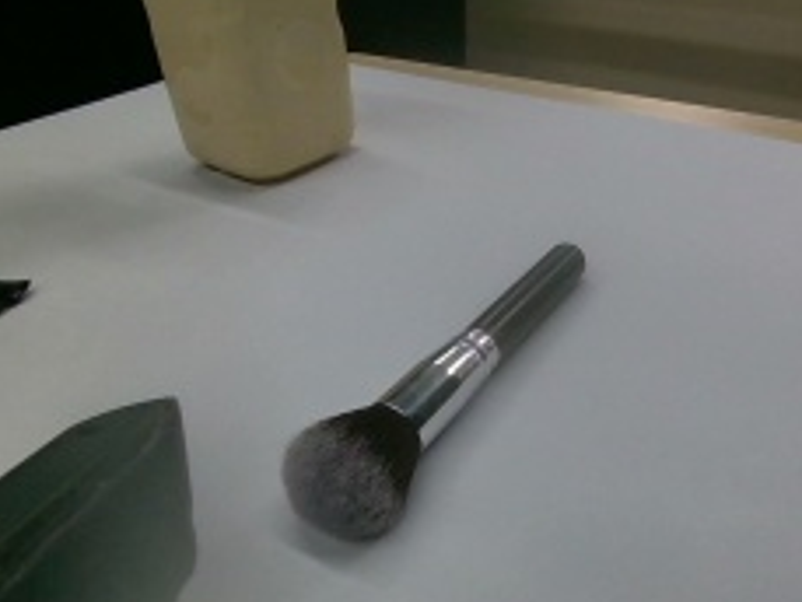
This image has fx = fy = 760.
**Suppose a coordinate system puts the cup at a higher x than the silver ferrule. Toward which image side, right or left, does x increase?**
left

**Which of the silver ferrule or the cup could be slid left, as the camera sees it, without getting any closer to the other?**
the cup

